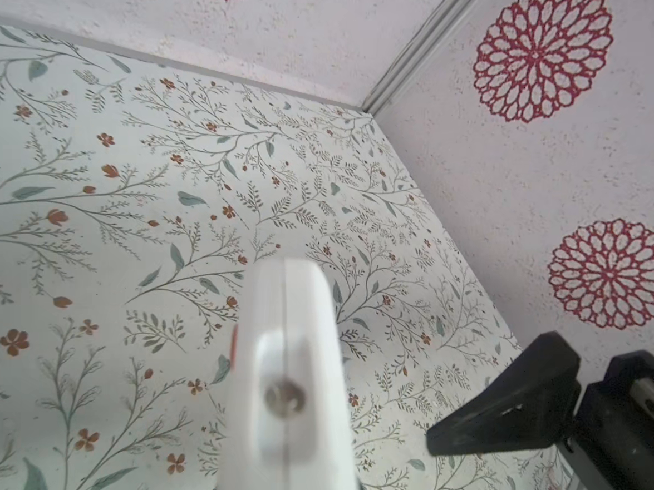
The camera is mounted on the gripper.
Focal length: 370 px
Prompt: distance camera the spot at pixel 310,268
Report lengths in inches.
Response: 3.5 inches.

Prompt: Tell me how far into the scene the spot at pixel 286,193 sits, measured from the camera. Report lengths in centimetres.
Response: 51.0 centimetres.

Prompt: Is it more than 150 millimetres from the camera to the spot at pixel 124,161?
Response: Yes.

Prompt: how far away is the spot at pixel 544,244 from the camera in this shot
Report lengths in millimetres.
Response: 721 millimetres.

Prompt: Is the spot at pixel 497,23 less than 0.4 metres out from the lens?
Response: No.

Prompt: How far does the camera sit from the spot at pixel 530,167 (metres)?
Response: 0.725 metres.

